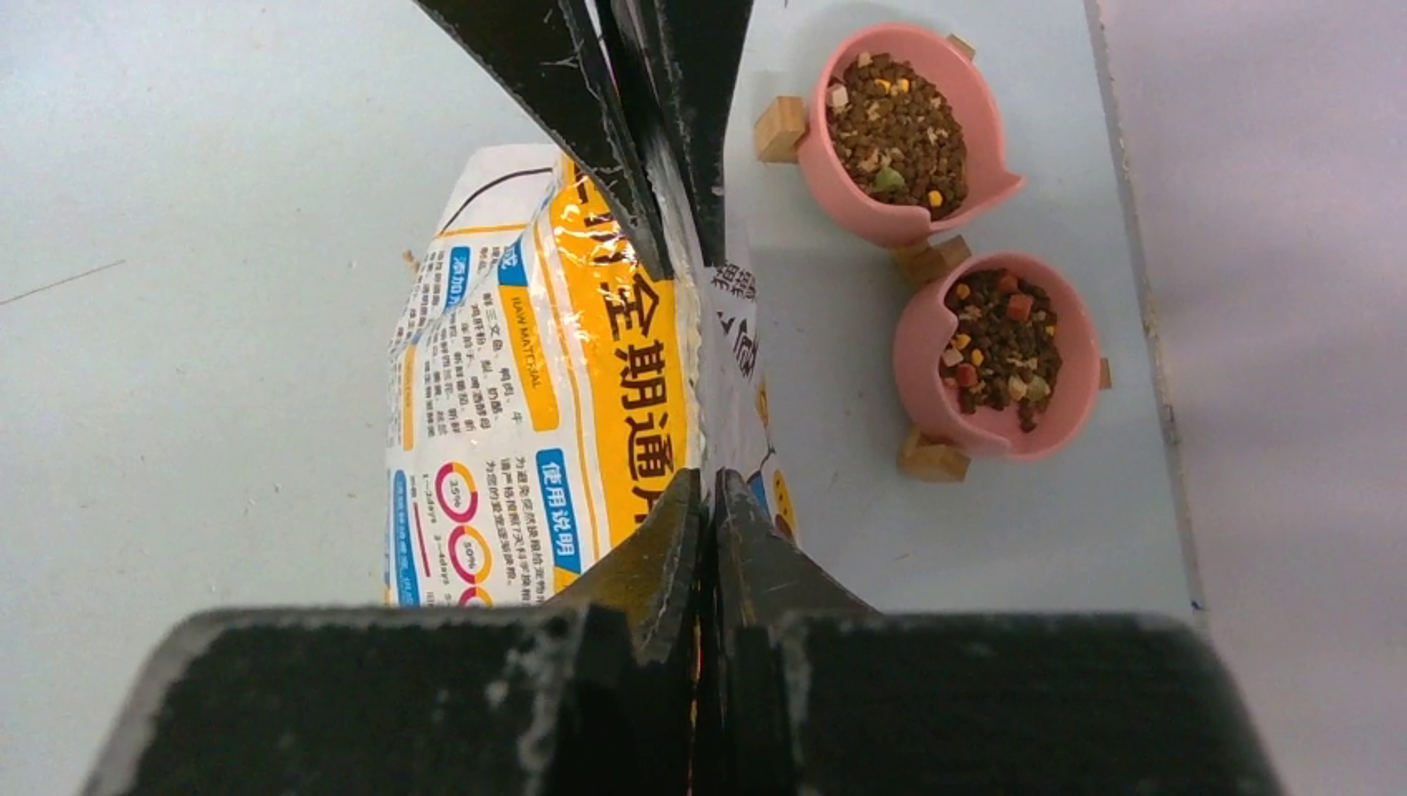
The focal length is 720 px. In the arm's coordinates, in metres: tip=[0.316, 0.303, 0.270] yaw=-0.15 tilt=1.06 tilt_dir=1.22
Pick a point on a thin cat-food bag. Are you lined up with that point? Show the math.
Thin cat-food bag: at (545, 435)
Spot straight below the gripper: (549, 493)
Error right in the image: about -0.027 m
Error up in the image: about 0.014 m
Image right, in the arm's axes = (cos(yaw), sin(yaw)) = (cos(-0.15), sin(-0.15)) = (0.989, -0.149)
Image up, in the arm's axes = (-sin(yaw), cos(yaw)) = (0.149, 0.989)
Move = error right * image right + error up * image up = -0.027 * (0.989, -0.149) + 0.014 * (0.149, 0.989) = (-0.025, 0.018) m
Goal = tip + move = (0.316, 0.303) + (-0.025, 0.018) = (0.291, 0.321) m
Length of the move = sqrt((-0.025)^2 + 0.018^2) = 0.031 m
Lined up (within 0.02 m)? 0.031 >= 0.02, so no
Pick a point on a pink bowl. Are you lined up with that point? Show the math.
Pink bowl: at (891, 224)
Spot straight below the gripper: (549, 493)
Error right in the image: about 0.181 m
Error up in the image: about 0.154 m
Image right, in the arm's axes = (cos(yaw), sin(yaw)) = (cos(-0.15), sin(-0.15)) = (0.989, -0.149)
Image up, in the arm's axes = (-sin(yaw), cos(yaw)) = (0.149, 0.989)
Move = error right * image right + error up * image up = 0.181 * (0.989, -0.149) + 0.154 * (0.149, 0.989) = (0.202, 0.125) m
Goal = tip + move = (0.316, 0.303) + (0.202, 0.125) = (0.518, 0.428) m
Length of the move = sqrt(0.202^2 + 0.125^2) = 0.238 m
Lined up (within 0.02 m)? 0.238 >= 0.02, so no
